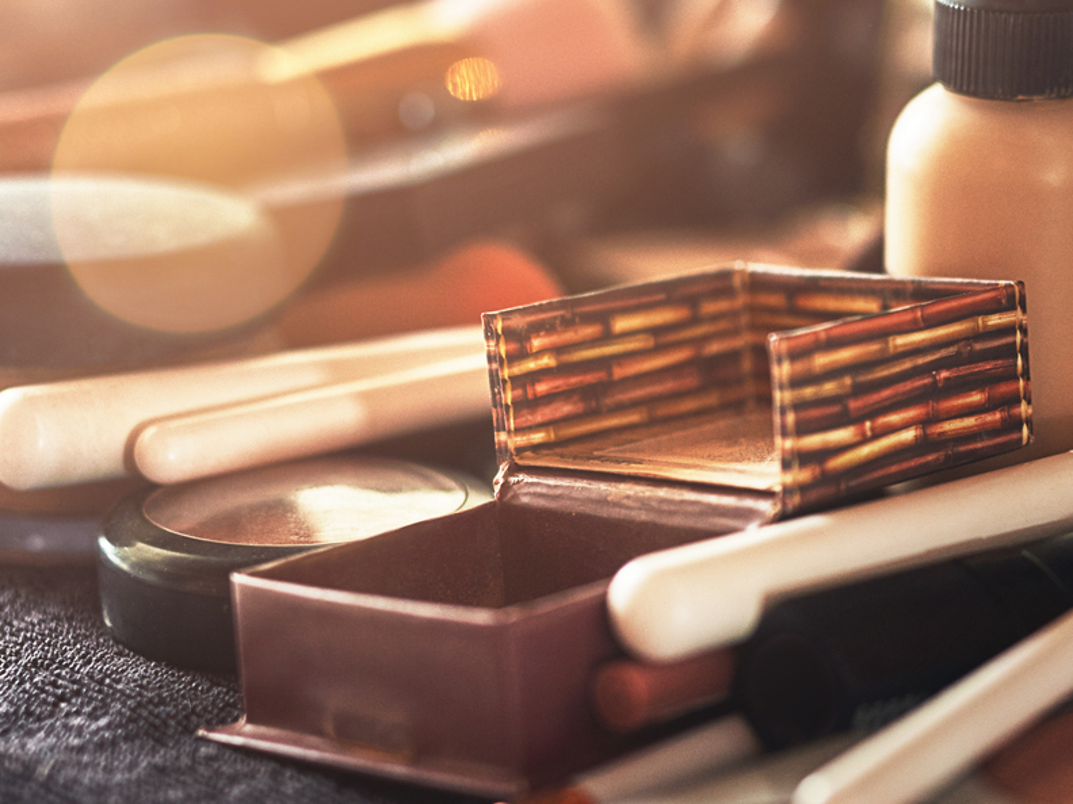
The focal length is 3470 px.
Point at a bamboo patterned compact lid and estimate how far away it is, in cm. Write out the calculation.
Position in the image: (763, 381)
Opposite edges: (493, 387), (1027, 375)
Span in pixels = sqrt((1027 - 493)**2 + (387 - 375)**2) = 534 px
Real span ~ 6.9 cm
Depth = focal length * real span / span in pixels = 3470 * 6.9 / 534 = 44.8 cm
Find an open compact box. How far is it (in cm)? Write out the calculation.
Position in the image: (608, 498)
Opposite edges: (218, 739), (1016, 286)
Span in pixels = sqrt((1016 - 218)**2 + (739 - 286)**2) = 918 px
Real span ~ 11.6 cm
Depth = focal length * real span / span in pixels = 3470 * 11.6 / 918 = 43.8 cm
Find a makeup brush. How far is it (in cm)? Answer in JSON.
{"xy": [1030, 493], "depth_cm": 44.5}
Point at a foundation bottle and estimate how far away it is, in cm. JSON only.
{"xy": [1022, 168], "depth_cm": 47.0}
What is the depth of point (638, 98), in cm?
62.9
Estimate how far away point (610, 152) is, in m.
0.622
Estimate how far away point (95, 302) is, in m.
0.493
